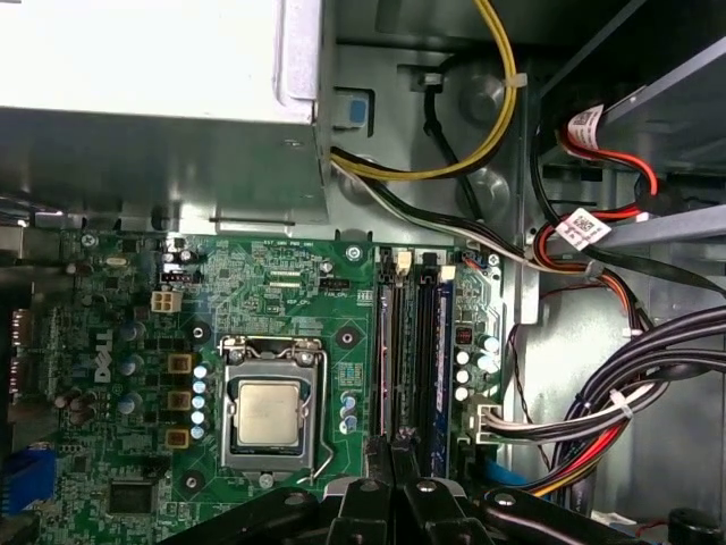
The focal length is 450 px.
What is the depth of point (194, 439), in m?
0.224
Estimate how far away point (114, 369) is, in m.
0.224
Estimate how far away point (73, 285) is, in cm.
22.3
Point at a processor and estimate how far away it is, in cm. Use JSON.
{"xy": [269, 416], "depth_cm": 22.2}
